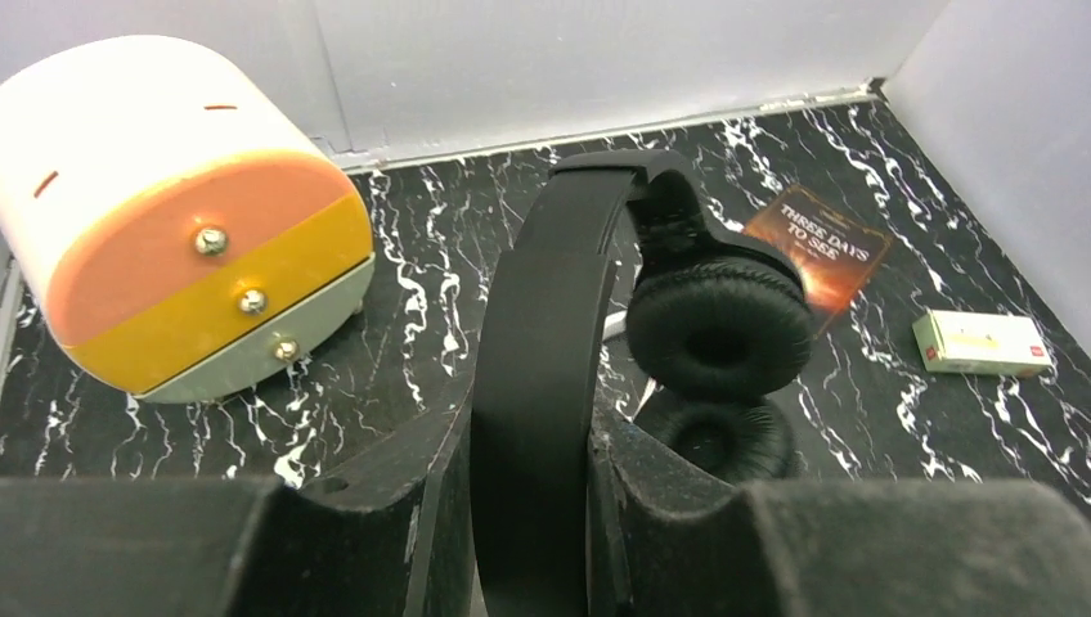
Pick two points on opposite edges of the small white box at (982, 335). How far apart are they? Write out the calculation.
Real size: about 6.3 cm
Edge pixels: (981, 373), (984, 313)
Apparent size = sqrt((984 - 981)^2 + (373 - 313)^2) = 60 px
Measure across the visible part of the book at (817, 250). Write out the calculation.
Real size: about 14.7 cm
Edge pixels: (769, 203), (858, 291)
Apparent size = sqrt((858 - 769)^2 + (291 - 203)^2) = 125 px
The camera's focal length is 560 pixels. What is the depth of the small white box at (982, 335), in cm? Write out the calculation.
Depth = focal length * real size / apparent size = 560 * 6.3 / 60 = 58.8 cm
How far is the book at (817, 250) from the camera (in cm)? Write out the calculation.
Depth = focal length * real size / apparent size = 560 * 14.7 / 125 = 65.9 cm
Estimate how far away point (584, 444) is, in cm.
10.6
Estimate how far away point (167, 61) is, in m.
0.401
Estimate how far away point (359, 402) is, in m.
0.535
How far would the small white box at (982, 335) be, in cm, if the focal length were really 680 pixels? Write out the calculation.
Depth = focal length * real size / apparent size = 680 * 6.3 / 60 = 71.4 cm
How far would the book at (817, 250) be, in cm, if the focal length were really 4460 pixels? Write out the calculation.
Depth = focal length * real size / apparent size = 4460 * 14.7 / 125 = 524.5 cm
